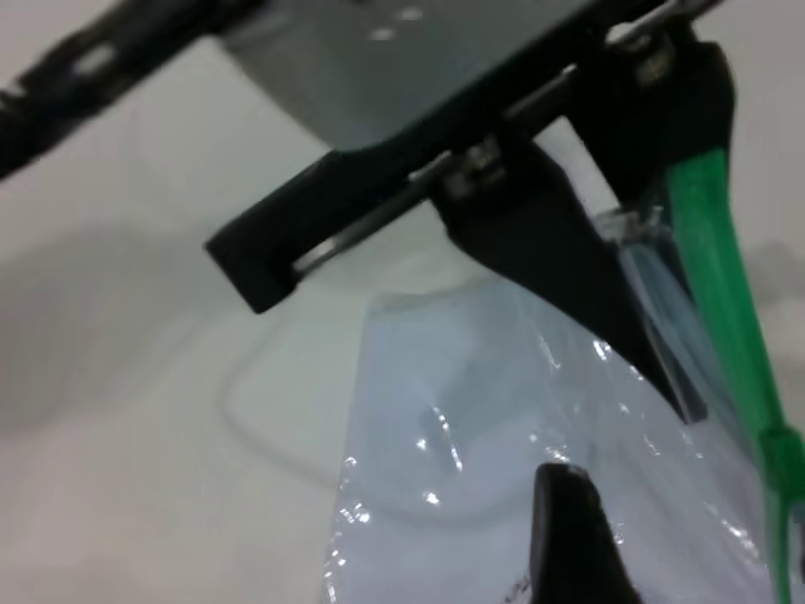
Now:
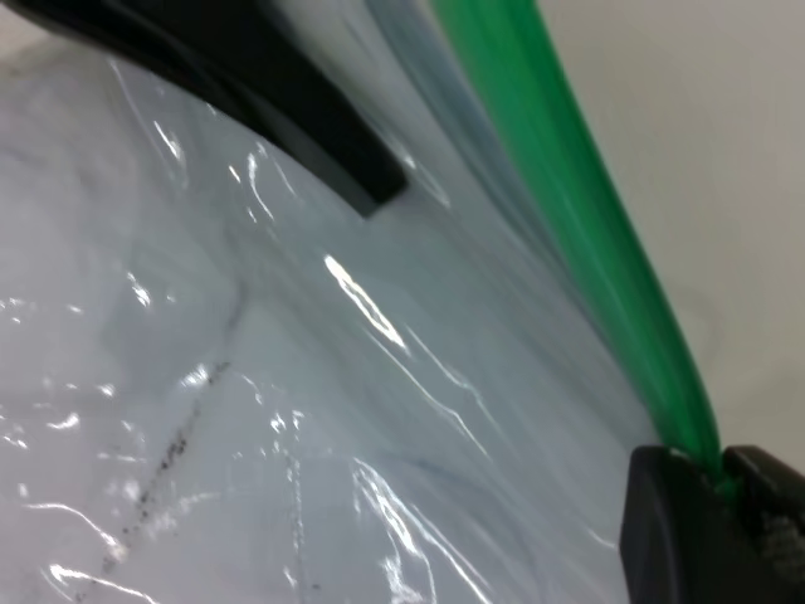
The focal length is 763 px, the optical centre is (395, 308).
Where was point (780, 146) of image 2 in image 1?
out of view
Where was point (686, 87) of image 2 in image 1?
out of view
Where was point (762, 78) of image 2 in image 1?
out of view
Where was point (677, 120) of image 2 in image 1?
out of view
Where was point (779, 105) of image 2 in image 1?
out of view
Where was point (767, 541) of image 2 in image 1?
on the gripper
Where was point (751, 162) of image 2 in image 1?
out of view
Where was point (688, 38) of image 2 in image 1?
out of view
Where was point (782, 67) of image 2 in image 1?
out of view
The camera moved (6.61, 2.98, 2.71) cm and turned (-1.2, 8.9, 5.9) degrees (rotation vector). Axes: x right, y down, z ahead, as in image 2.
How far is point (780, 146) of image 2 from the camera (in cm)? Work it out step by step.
Match in image 1: out of view, so can't triangulate
Depth: about 23.5 cm
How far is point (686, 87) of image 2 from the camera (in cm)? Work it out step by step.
Match in image 1: out of view, so can't triangulate
Depth: about 25.4 cm
